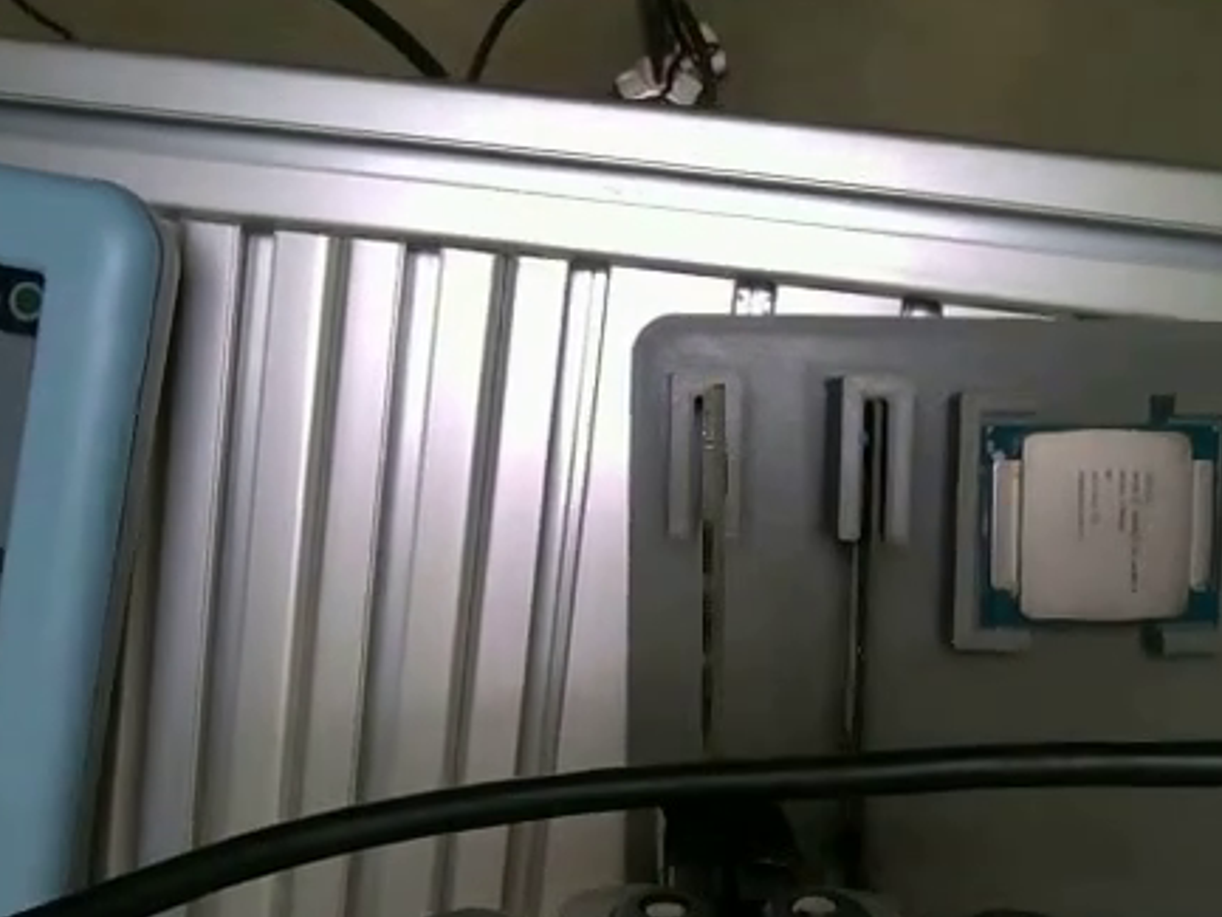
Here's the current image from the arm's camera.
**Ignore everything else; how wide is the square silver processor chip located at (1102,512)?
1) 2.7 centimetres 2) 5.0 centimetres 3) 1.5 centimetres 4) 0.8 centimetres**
2

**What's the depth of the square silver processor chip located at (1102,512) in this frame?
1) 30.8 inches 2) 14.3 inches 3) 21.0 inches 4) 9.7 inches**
4

